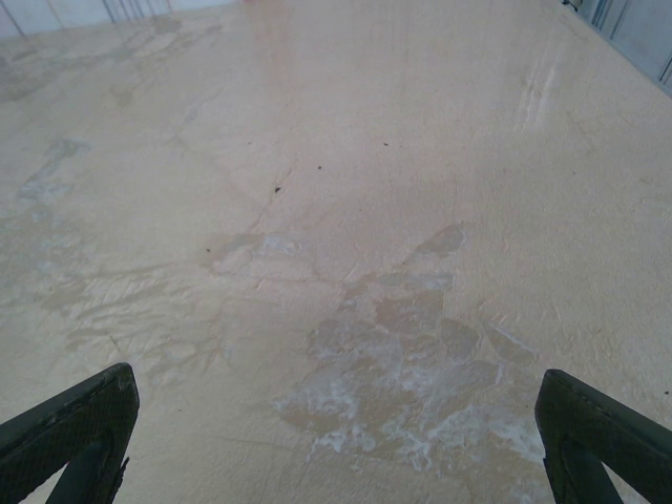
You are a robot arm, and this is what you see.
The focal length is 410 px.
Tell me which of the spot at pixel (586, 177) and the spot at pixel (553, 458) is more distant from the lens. The spot at pixel (586, 177).
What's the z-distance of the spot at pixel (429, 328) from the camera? Roughly 6.6 in.
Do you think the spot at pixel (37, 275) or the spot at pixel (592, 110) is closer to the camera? The spot at pixel (37, 275).
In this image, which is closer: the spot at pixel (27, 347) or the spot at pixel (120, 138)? The spot at pixel (27, 347).
